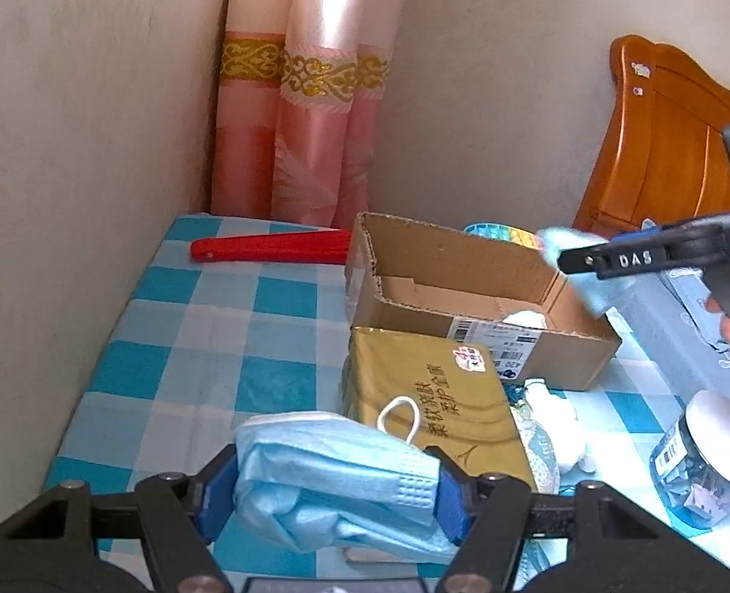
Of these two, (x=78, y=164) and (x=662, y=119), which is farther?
(x=662, y=119)

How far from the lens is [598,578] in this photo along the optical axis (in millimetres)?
51

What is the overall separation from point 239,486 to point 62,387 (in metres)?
0.196

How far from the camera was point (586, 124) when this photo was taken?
114.3 centimetres

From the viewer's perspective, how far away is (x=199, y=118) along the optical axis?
0.530m

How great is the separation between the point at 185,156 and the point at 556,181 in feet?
3.588

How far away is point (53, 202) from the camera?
8.10 inches

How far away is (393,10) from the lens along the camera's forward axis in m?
0.556

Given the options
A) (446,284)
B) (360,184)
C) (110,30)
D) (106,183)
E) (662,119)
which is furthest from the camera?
(662,119)

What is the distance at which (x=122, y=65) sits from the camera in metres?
0.261

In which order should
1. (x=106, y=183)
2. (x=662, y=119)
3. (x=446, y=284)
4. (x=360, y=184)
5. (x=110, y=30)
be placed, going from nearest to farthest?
(x=110, y=30)
(x=106, y=183)
(x=446, y=284)
(x=360, y=184)
(x=662, y=119)

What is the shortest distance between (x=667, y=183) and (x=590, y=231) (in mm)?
301

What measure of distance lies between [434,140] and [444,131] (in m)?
0.040

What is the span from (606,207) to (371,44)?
82.5 centimetres

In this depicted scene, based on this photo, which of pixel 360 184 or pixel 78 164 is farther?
pixel 360 184

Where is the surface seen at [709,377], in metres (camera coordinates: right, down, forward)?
(0.686, 0.134, 0.695)

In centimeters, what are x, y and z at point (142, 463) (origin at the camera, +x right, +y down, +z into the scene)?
(-13.4, 9.8, 23.6)

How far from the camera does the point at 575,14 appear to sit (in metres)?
0.971

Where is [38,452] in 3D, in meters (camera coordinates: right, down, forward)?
(-0.188, 0.085, 0.200)

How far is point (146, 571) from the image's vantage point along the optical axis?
18.0cm

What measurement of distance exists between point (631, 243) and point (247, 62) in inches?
20.48

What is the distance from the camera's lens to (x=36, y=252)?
19.5 centimetres

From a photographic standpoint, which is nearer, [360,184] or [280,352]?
[280,352]
